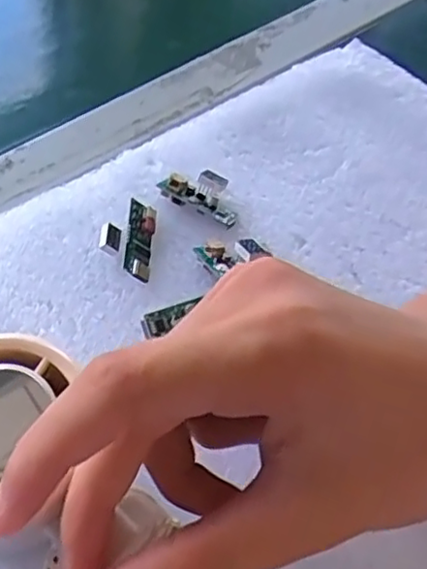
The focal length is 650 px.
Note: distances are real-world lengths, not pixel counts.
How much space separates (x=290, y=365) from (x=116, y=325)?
12.2 centimetres

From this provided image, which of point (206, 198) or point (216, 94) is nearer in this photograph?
point (206, 198)

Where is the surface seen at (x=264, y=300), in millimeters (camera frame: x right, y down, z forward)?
(13, 4, 168)

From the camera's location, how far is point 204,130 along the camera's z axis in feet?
1.08

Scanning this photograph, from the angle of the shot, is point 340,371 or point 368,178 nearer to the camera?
point 340,371

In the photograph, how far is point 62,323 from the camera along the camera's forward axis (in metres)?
0.26

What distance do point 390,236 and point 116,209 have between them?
4.95 inches

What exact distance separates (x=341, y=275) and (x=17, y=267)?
0.460ft

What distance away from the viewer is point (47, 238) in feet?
0.94

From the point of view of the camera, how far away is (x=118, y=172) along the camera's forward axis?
0.31m

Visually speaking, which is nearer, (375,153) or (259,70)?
(375,153)

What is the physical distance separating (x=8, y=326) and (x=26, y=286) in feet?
0.06

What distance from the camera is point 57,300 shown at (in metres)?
0.27

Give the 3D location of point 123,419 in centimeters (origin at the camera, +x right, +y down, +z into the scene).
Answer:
(-2.1, 3.1, 15.2)

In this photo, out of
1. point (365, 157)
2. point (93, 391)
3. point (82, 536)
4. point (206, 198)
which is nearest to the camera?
point (93, 391)

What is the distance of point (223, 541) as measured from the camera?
6.90 inches

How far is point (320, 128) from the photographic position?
340mm

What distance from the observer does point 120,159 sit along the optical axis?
0.32 m

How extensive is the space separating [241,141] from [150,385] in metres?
0.20

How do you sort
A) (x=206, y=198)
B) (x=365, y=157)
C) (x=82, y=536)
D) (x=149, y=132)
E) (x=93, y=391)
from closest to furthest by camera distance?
(x=93, y=391), (x=82, y=536), (x=206, y=198), (x=365, y=157), (x=149, y=132)

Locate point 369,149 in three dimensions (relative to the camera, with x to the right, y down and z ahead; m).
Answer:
(0.078, -0.069, 0.337)

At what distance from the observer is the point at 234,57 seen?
1.342ft

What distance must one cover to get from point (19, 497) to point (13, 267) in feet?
0.47
